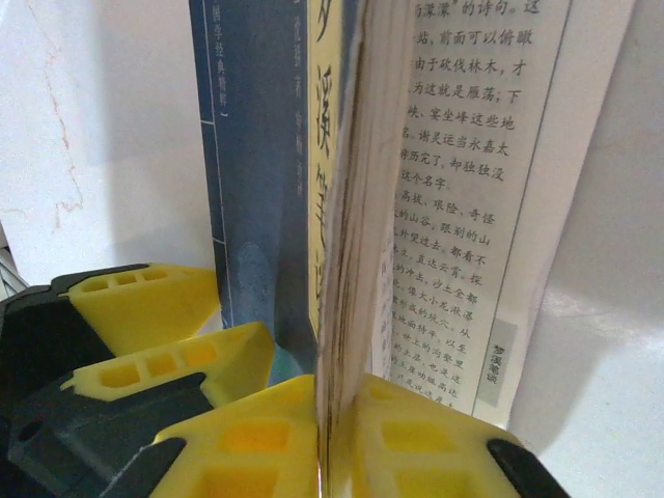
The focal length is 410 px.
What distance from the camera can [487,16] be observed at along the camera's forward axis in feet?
0.306

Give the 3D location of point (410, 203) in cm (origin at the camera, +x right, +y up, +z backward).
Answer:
(2.4, 1.4, -12.2)

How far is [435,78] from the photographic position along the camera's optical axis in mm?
105

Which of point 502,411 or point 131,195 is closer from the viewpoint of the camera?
point 502,411

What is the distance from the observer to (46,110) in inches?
10.14

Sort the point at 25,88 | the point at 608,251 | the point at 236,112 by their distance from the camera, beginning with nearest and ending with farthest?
the point at 608,251, the point at 236,112, the point at 25,88

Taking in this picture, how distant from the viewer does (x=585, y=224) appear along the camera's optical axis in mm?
96

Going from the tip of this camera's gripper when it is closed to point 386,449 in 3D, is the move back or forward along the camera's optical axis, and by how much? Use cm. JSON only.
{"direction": "back", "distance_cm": 3.2}

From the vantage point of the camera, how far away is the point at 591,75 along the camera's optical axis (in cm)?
8.5

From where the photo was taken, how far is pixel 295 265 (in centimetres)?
13.5

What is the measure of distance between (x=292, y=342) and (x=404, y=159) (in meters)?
0.076

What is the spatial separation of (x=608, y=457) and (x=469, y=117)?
0.100m

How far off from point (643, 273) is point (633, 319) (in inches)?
0.48

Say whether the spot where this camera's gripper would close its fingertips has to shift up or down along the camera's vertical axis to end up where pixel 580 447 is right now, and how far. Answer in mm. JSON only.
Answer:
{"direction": "down", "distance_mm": 23}

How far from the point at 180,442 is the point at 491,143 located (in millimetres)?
94

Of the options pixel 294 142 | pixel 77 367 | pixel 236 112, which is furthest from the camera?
pixel 77 367

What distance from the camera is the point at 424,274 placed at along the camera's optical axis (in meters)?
0.128

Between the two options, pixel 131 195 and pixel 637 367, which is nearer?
pixel 637 367

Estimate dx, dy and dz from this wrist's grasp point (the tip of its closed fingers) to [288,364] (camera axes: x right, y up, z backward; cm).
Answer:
(-1.7, -1.0, -6.1)

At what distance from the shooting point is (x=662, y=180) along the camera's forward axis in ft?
0.276

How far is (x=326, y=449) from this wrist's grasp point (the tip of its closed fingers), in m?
0.018

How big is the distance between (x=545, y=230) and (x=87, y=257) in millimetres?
308

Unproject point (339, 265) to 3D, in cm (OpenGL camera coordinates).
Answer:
(0.2, -0.3, -7.2)

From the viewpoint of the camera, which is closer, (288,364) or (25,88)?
(288,364)

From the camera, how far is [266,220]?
0.143 m

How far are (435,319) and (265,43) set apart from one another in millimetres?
99

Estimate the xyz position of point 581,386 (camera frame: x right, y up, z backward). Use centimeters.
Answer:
(6.8, -3.7, -10.9)
